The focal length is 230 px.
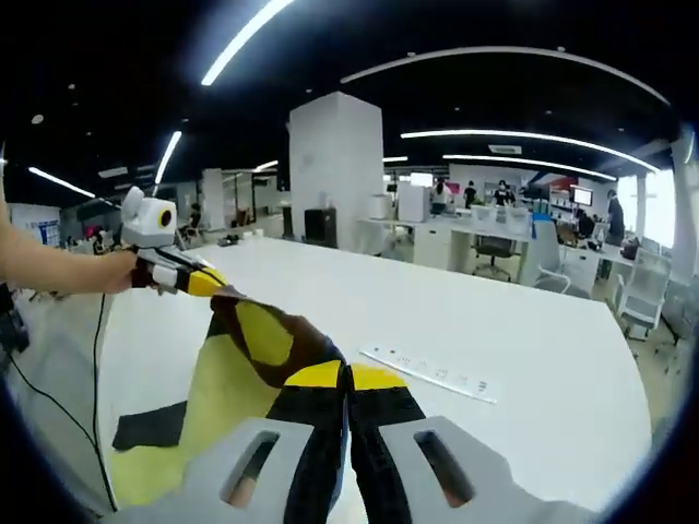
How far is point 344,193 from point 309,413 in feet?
9.984

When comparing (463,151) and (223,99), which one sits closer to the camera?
(223,99)

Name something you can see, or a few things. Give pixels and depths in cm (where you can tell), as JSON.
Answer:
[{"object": "forearm", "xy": [55, 269]}, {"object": "white table", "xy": [524, 338], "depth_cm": 40.5}, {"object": "power strip", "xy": [431, 374], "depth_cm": 36.4}, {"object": "garment", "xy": [257, 338]}, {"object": "cable", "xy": [95, 372]}]

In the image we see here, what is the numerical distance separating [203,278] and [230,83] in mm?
3312

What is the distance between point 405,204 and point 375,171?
1.241 meters

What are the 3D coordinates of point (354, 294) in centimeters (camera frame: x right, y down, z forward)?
(2.5, 10.4, 72.4)

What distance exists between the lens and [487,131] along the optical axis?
3.536 meters

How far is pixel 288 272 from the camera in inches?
36.98

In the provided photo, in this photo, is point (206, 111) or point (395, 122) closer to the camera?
point (206, 111)

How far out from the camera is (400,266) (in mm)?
966

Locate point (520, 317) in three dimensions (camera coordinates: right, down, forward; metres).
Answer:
(0.485, 0.156, 0.497)

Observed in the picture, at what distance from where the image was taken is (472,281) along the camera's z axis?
0.769 meters

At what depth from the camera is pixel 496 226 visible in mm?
1845

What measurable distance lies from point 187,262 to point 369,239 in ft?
10.663

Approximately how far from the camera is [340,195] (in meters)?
2.913

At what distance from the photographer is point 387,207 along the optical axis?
2587 millimetres

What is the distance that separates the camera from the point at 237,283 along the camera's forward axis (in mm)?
826

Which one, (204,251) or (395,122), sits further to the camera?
(395,122)
